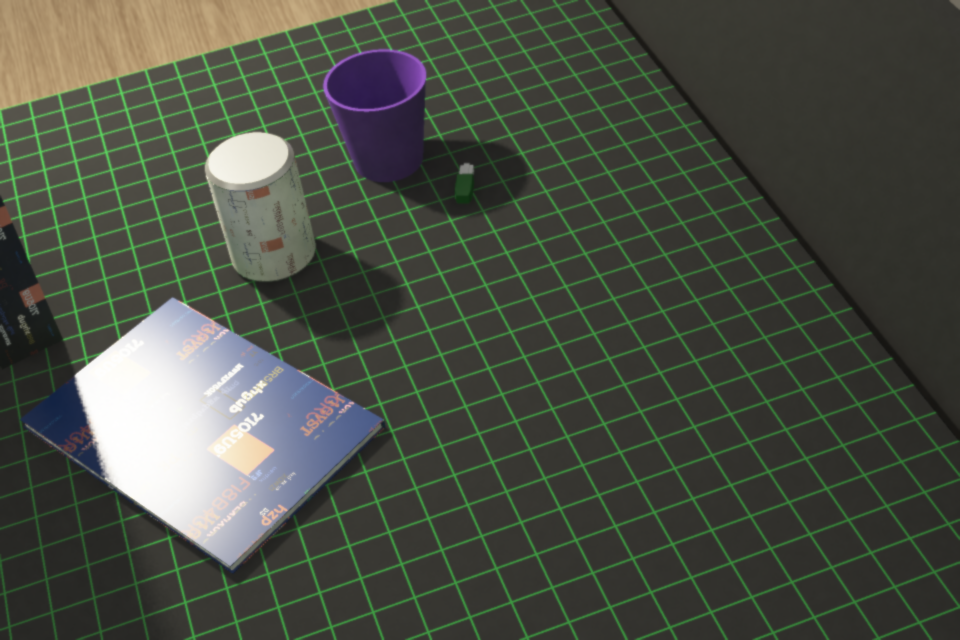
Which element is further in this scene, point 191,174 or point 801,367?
point 191,174

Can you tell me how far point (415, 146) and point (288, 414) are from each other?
309 millimetres

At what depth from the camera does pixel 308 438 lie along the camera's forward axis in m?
1.081

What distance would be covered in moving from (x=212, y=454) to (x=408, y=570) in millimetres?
187

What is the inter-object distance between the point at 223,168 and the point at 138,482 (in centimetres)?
26.7

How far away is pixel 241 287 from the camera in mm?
1221

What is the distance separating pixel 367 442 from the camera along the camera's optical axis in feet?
3.555

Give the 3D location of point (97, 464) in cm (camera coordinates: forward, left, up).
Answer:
(108.2, 29.1, -11.0)

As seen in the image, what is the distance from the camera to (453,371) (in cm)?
112.9

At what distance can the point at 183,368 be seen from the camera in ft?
3.757

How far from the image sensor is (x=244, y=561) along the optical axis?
1016 mm

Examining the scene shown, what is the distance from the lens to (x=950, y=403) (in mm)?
1060

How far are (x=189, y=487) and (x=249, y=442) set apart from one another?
5.7 cm

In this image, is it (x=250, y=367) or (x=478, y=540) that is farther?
(x=250, y=367)

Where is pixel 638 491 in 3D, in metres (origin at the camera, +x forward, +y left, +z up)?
(1.029, -0.115, -0.124)

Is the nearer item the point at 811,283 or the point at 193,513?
the point at 193,513

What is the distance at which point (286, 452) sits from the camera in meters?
1.073
